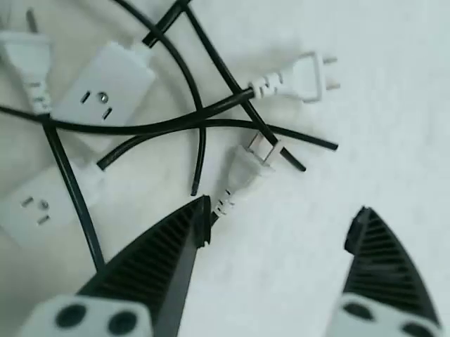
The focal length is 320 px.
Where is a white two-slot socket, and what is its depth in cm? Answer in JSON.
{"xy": [111, 87], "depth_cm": 14.6}
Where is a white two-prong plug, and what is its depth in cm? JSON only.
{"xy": [249, 170], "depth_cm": 16.6}
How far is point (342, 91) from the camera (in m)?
0.17
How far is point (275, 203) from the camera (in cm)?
18.1
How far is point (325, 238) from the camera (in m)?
0.19
